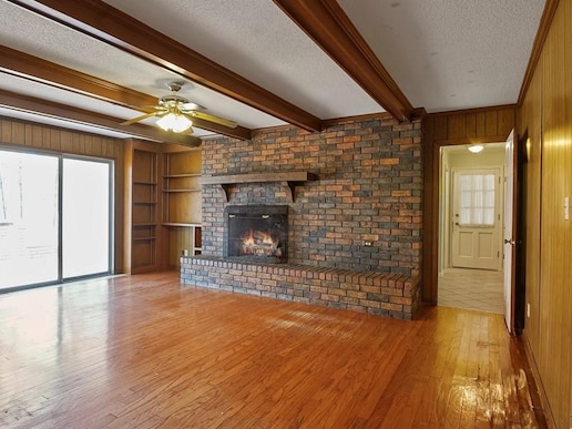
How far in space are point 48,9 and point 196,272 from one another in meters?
4.19

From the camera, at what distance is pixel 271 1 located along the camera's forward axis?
6.86 ft

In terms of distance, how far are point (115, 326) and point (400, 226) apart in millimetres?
3496

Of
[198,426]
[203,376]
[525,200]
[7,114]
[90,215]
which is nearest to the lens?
[198,426]

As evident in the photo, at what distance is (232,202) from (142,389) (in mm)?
3673

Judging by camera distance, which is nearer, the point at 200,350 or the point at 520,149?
the point at 200,350

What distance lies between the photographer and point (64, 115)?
4.18 m

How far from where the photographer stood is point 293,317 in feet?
13.3

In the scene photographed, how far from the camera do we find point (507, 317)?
3.83 m

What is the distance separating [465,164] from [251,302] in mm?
5524

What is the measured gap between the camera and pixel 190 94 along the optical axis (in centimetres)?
386

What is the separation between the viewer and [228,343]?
3.22 meters

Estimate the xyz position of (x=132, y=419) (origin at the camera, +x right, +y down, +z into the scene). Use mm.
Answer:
(-893, 1189, 2034)

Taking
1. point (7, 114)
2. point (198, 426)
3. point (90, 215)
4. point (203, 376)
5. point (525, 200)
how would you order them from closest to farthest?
point (198, 426)
point (203, 376)
point (525, 200)
point (7, 114)
point (90, 215)

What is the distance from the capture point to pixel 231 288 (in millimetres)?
5278

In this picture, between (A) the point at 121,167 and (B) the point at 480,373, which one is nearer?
(B) the point at 480,373

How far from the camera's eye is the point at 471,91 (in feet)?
12.5

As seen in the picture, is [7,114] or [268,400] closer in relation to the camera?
[268,400]

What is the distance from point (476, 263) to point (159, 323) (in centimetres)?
644

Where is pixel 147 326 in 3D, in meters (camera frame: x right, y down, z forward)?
(-1.42, 1.15, 3.60)

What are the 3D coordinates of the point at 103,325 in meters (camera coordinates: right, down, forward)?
(-1.89, 1.15, 3.61)

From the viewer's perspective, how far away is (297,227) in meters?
5.23

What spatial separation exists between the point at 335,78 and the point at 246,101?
891 mm
